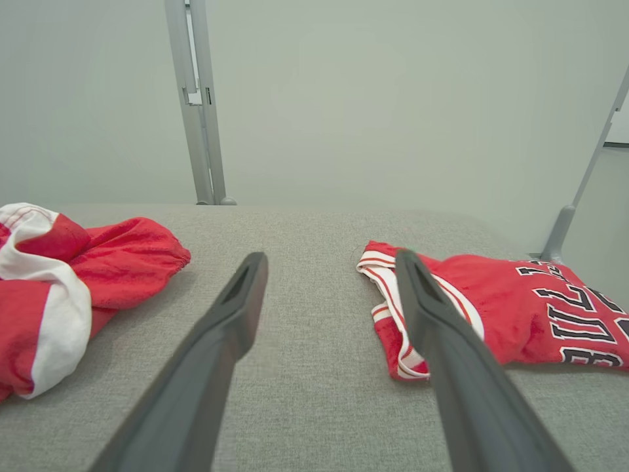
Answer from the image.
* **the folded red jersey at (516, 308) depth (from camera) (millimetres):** 257
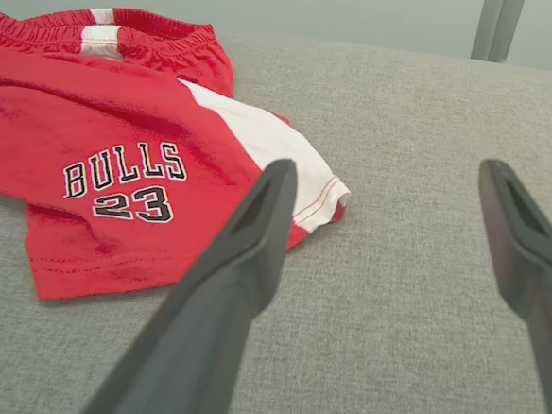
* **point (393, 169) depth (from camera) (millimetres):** 283
